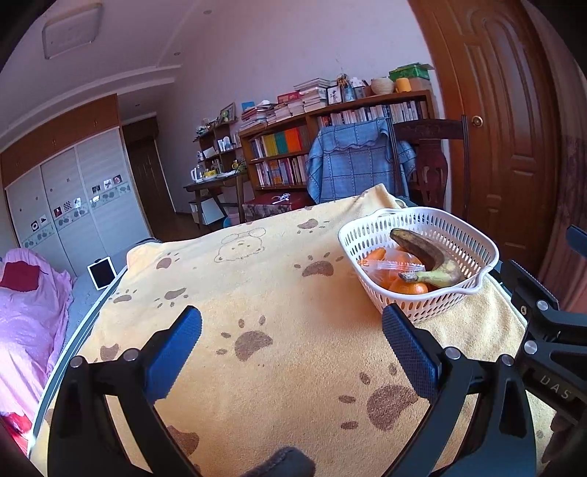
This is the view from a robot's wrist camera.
> Which is the more distant of the spot at pixel (411, 91) and the spot at pixel (250, 339)? Use a full sentence.
Of the spot at pixel (411, 91) and the spot at pixel (250, 339), the one sitting further away is the spot at pixel (411, 91).
> Work out which of the spot at pixel (300, 55) and the spot at pixel (393, 237) is closer to the camera. Use a full sentence.
Comparing the spot at pixel (300, 55) with the spot at pixel (393, 237), the nearer to the camera is the spot at pixel (393, 237).
> Is the spot at pixel (448, 241) nearer the camera than the spot at pixel (234, 402) is? (yes/no)
no
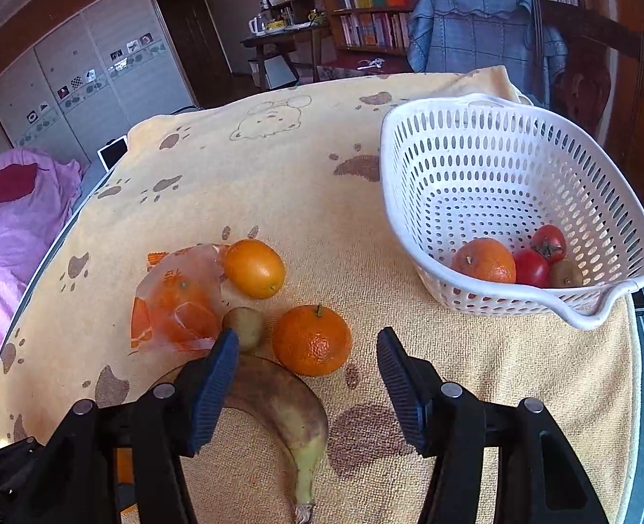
> Which is the more distant of the spot at pixel (78, 251) and the spot at pixel (427, 346)? Use a full sentence.
Of the spot at pixel (78, 251) and the spot at pixel (427, 346), the one sitting further away is the spot at pixel (78, 251).
> Work out which of the spot at pixel (151, 80) and the spot at pixel (362, 348) is closer to the camera. Use a full sentence.
Comparing the spot at pixel (151, 80) with the spot at pixel (362, 348), the nearer to the camera is the spot at pixel (362, 348).
> Is the spot at pixel (74, 136) nearer the camera than the spot at pixel (456, 230) is? (yes/no)
no
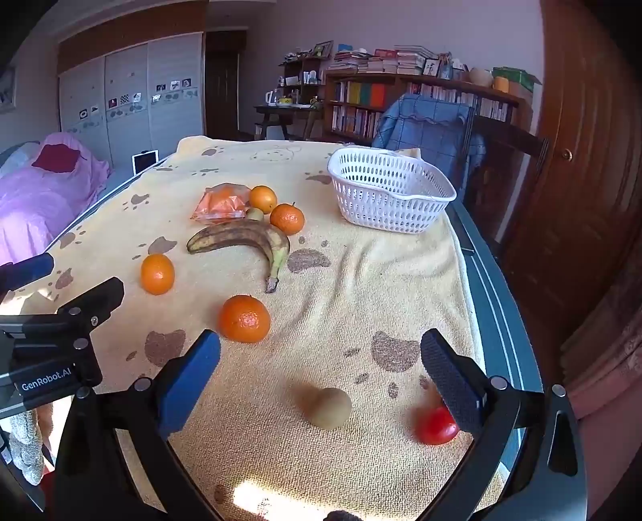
> Which is the more distant of the spot at pixel (115, 348) and the spot at pixel (189, 109)? Use a full sentence.
Of the spot at pixel (115, 348) and the spot at pixel (189, 109), the one sitting further away is the spot at pixel (189, 109).
> Work out which of the spot at pixel (365, 320) and the spot at pixel (260, 132) is closer to the camera. Use a full sentence.
Comparing the spot at pixel (365, 320) with the spot at pixel (260, 132), the nearer to the camera is the spot at pixel (365, 320).
